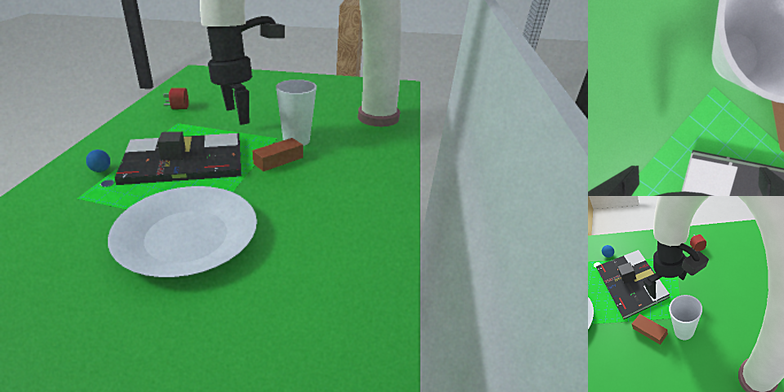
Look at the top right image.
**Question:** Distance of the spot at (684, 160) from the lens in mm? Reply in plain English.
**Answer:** Depth: 195 mm.

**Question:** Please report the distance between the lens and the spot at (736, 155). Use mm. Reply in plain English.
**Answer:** 193 mm, roughly.

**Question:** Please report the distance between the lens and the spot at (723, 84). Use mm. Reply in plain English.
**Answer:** 187 mm or so.

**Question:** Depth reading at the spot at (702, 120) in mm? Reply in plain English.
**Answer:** It's about 190 mm away.

